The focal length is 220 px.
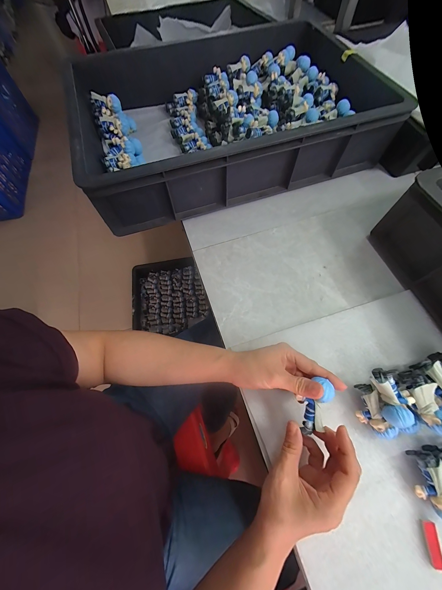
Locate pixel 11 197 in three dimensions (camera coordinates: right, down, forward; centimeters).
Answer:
(-140.8, -65.9, 146.4)

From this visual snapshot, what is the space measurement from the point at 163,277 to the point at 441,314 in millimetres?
1056

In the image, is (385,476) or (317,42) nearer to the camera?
(385,476)

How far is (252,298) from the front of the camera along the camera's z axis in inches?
14.25

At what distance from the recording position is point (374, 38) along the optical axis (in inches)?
24.58

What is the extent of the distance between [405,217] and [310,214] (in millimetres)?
149

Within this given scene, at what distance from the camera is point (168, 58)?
548 millimetres

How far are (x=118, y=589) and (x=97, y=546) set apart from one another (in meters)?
0.034

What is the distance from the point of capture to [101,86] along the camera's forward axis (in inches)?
21.29

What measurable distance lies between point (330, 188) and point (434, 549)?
54.6cm

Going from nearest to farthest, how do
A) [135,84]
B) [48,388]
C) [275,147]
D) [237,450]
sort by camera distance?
[48,388]
[275,147]
[135,84]
[237,450]

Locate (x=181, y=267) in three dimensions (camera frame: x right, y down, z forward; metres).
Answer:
(-0.214, -0.148, 1.189)

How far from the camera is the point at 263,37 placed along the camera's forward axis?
61.0cm

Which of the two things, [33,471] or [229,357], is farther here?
[229,357]

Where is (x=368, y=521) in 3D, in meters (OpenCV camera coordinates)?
(0.168, 0.256, 0.246)

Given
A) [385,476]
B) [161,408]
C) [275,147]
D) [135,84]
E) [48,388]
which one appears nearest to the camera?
[48,388]

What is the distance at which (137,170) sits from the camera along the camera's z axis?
12.21 inches

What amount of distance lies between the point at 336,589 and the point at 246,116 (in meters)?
0.697

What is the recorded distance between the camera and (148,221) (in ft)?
1.342

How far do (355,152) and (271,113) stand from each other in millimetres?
189

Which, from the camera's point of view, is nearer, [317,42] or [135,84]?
[317,42]

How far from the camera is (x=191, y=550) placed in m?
0.367

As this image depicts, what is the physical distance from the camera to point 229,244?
404mm
